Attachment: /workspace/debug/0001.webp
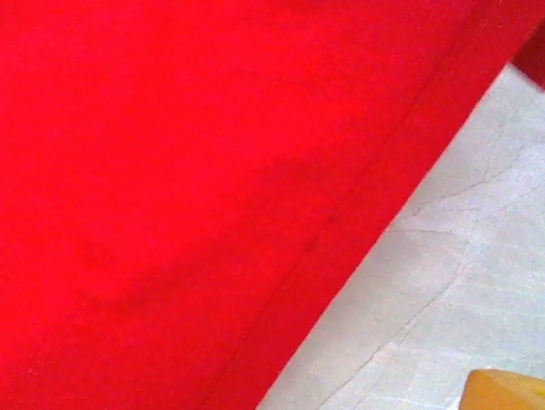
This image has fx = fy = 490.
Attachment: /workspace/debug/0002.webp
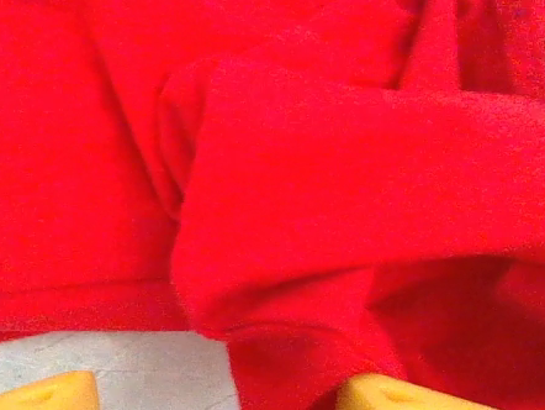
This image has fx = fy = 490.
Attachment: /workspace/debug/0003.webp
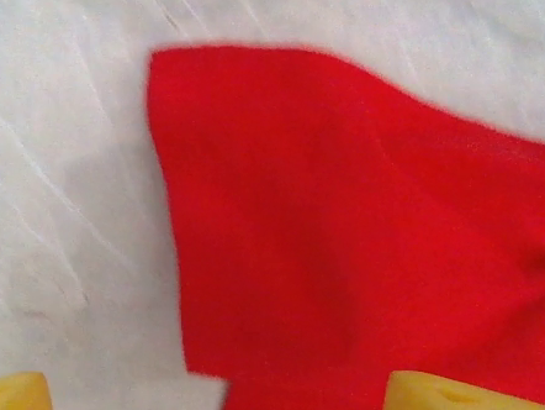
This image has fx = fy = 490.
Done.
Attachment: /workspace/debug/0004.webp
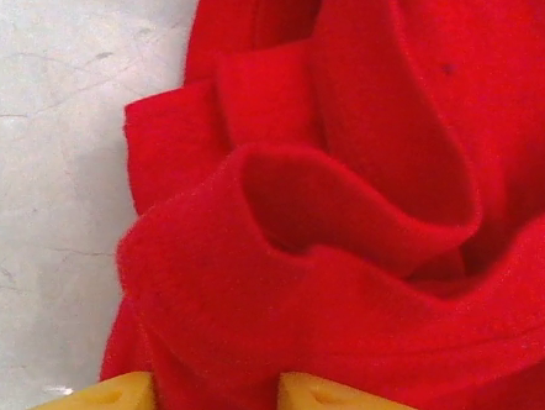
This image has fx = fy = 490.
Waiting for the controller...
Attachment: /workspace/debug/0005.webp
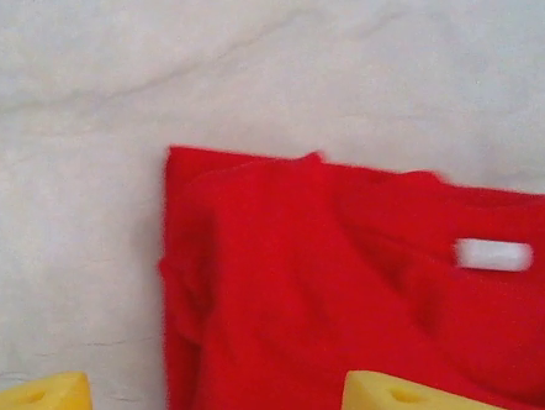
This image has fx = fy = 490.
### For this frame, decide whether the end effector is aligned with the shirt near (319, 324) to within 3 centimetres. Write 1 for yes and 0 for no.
0

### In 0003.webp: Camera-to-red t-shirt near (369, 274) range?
13.5 centimetres

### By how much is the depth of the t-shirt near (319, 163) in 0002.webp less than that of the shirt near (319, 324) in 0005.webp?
6.0 centimetres

